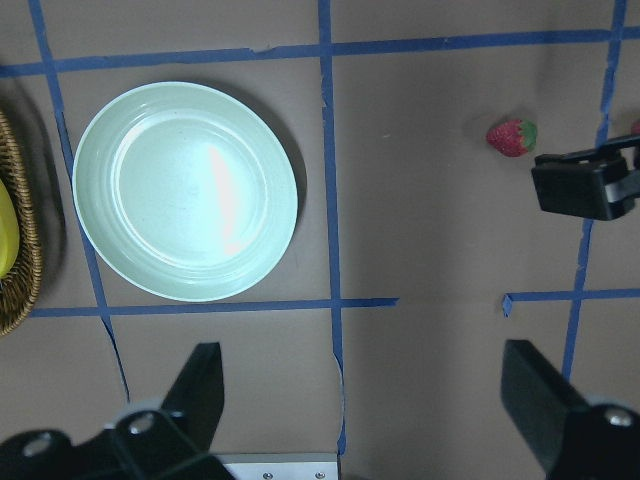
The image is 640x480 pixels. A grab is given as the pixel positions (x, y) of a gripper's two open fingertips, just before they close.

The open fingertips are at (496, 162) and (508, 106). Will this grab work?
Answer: Yes

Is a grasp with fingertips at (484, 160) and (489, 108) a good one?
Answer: No

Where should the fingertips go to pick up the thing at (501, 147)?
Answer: [[493, 163], [524, 105]]

